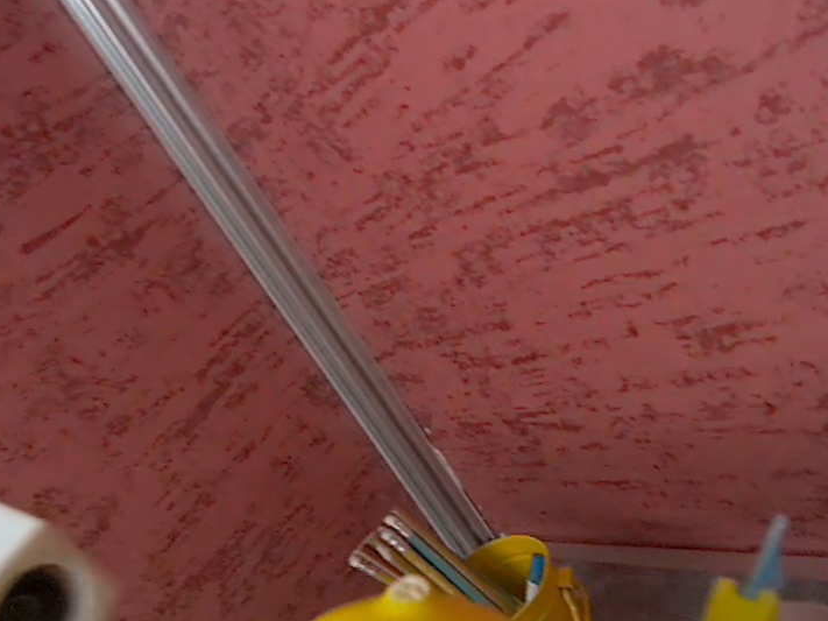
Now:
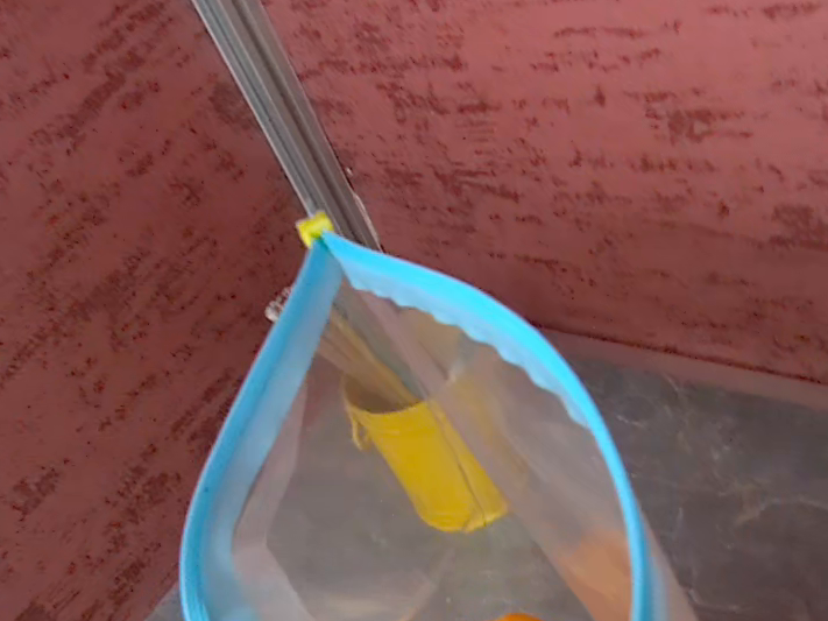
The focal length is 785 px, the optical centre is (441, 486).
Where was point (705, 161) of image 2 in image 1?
[740, 368]
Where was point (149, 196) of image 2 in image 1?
[252, 476]
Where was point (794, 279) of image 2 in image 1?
out of view
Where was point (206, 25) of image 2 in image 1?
[296, 332]
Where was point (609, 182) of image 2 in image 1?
[657, 401]
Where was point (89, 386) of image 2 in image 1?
out of view
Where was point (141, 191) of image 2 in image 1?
[245, 473]
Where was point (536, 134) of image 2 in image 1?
[583, 371]
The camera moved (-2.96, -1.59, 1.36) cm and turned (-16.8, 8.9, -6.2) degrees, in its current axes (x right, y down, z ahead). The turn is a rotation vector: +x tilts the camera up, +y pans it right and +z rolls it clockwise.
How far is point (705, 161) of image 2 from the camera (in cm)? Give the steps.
In image 1: (740, 368)
Lens distortion: small, but non-square pixels can throw off triangulation
Estimated depth ≈ 45.8 cm
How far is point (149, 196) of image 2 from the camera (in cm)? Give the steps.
In image 1: (252, 476)
Lens distortion: small, but non-square pixels can throw off triangulation
Estimated depth ≈ 60.5 cm
